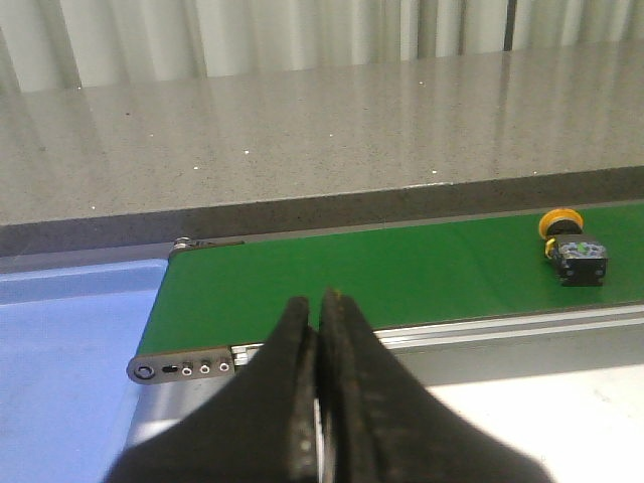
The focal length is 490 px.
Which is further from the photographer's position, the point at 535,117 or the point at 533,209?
the point at 535,117

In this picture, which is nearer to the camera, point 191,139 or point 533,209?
point 533,209

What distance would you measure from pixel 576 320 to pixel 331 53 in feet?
2.833

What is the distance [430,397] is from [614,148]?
0.619m

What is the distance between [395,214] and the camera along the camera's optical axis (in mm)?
557

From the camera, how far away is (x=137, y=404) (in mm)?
397

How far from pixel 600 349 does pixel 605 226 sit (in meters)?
0.120

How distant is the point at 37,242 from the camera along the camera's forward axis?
54.7 cm

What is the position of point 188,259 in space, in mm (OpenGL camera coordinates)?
(-134, -40, -493)

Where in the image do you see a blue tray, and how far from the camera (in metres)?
[70, 333], 0.511 metres

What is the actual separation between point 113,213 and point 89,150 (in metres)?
0.236

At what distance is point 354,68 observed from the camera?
3.513 feet

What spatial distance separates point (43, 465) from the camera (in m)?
0.381

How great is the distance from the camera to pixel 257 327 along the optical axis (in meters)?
0.399

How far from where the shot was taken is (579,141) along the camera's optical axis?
61.5 centimetres

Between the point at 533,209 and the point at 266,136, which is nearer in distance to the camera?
the point at 533,209

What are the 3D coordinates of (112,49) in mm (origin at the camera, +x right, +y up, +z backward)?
(-441, 355, -1042)

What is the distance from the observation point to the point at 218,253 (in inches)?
19.62
